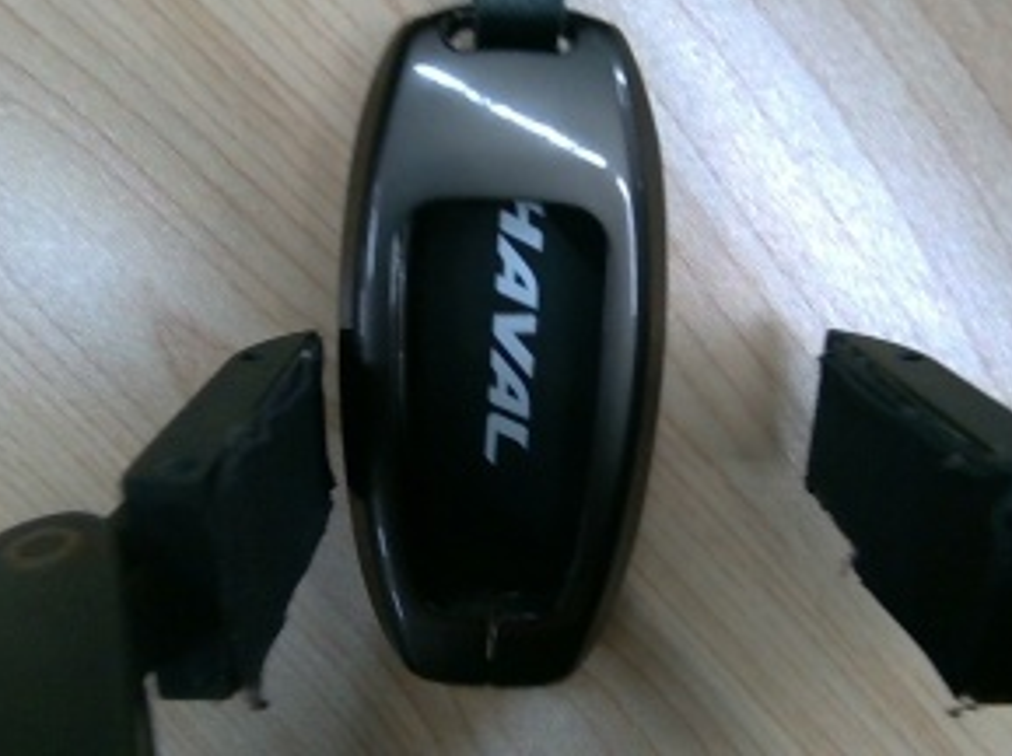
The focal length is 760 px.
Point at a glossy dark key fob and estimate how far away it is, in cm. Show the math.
Position in the image: (502, 309)
Opposite edges: (502, 50), (502, 684)
Apparent span = 684 - 50 = 634 px
Physical span ≈ 8.2 cm
Distance from the camera = focal length × physical span / apparent span = 760 × 8.2 / 634 = 9.8 cm
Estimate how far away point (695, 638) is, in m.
0.117
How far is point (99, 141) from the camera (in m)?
0.109
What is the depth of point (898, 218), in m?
0.108
